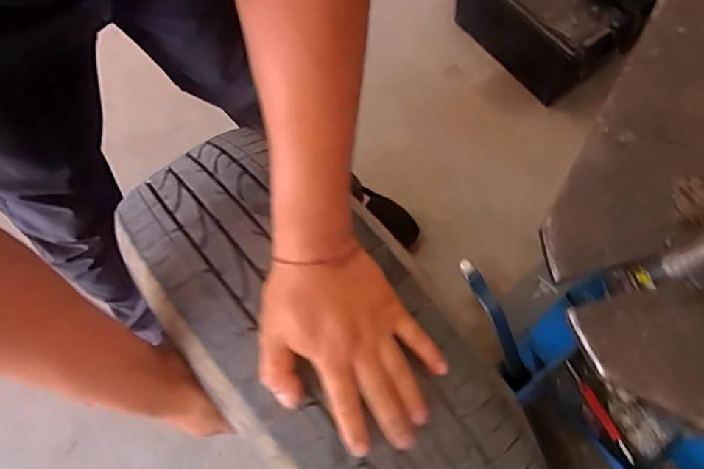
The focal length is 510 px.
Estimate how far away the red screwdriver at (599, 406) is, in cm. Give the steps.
Edge pixels: (581, 363), (631, 467)
True size across the line of sight: about 13.4 cm
Size in the image = sqrt((631 - 581)^2 + (467 - 363)^2) = 115 px
Distance from the camera = focal length * true size / size in the image = 510 * 13.4 / 115 = 59.4 cm
